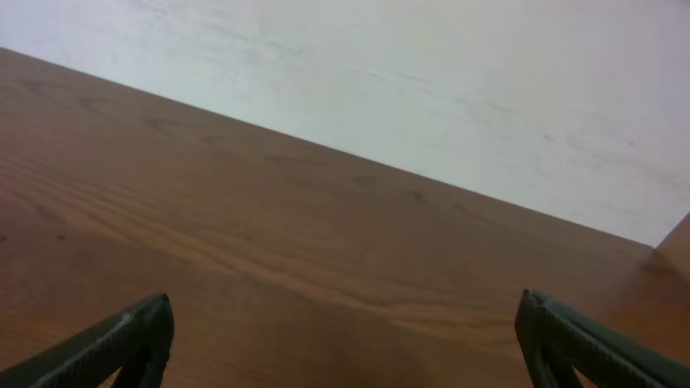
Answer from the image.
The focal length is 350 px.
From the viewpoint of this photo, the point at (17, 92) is 49.5 cm away.
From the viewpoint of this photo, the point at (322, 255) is 37.2 cm away.
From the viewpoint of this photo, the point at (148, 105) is 57.4 cm away.
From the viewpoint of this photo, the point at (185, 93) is 60.9 cm away.
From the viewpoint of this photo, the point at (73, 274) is 27.5 cm away.
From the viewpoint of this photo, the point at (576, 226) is 60.7 cm away.
